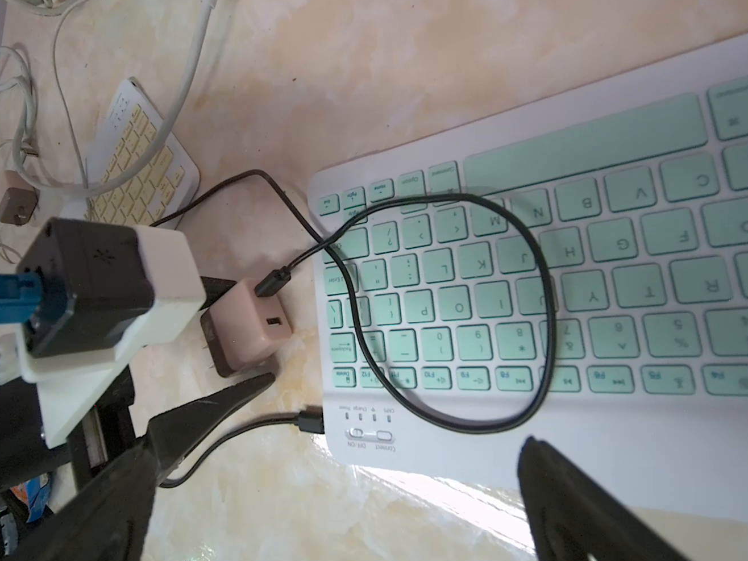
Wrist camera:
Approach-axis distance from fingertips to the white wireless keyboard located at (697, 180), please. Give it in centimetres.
7.5 centimetres more.

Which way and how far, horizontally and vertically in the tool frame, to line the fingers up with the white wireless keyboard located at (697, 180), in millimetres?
Go 133 millimetres to the right and 47 millimetres up.

